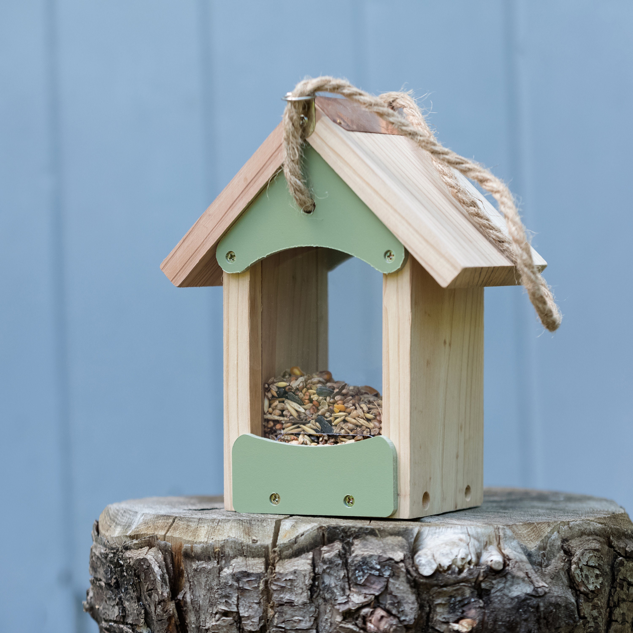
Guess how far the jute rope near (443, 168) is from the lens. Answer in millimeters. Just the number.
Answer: 657
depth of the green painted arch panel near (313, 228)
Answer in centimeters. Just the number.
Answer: 62.4
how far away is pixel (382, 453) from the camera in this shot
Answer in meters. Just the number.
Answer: 0.609
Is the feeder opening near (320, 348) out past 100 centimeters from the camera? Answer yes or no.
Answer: no
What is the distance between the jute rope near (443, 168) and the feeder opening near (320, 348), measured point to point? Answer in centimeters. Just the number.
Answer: 10.9
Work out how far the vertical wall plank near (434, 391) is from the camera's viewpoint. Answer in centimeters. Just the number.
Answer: 63.1
